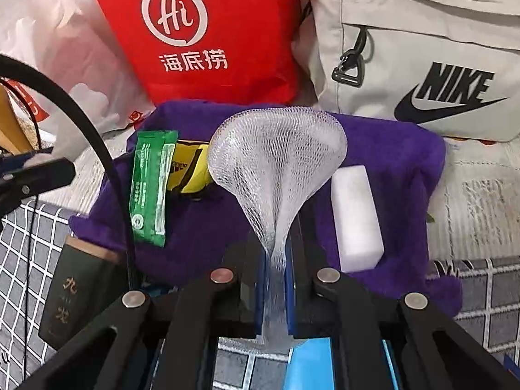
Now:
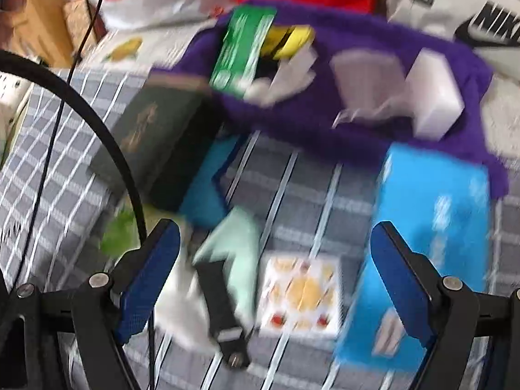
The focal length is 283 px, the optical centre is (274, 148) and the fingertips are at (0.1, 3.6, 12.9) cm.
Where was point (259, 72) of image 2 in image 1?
[171, 211]
